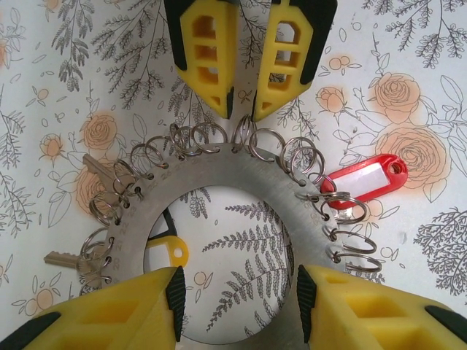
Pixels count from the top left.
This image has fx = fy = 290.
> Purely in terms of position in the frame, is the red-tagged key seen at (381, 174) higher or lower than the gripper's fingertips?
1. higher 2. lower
1
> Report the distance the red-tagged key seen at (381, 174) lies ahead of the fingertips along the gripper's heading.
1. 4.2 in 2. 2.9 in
2
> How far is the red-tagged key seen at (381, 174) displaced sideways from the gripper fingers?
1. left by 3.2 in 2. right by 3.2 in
2
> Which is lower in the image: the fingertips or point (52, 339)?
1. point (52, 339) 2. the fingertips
1
